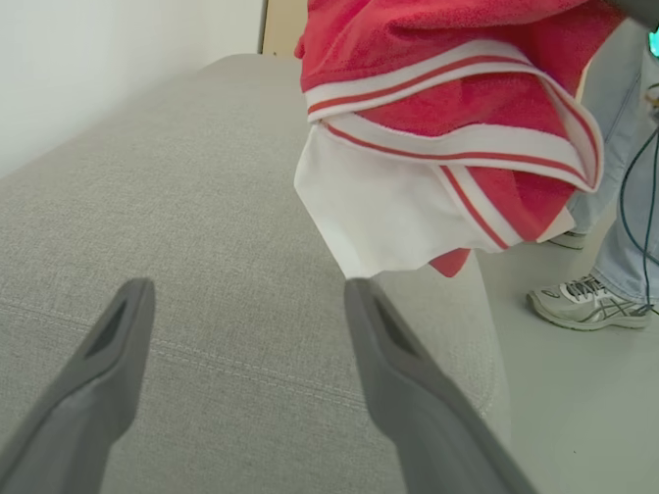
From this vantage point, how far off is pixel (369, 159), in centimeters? 24.5 cm
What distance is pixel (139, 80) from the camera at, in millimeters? 872 mm
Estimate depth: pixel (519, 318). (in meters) 1.034 m
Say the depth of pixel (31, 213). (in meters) 0.395 m
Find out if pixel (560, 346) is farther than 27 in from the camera Yes
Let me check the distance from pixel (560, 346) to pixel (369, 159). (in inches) 34.2 in
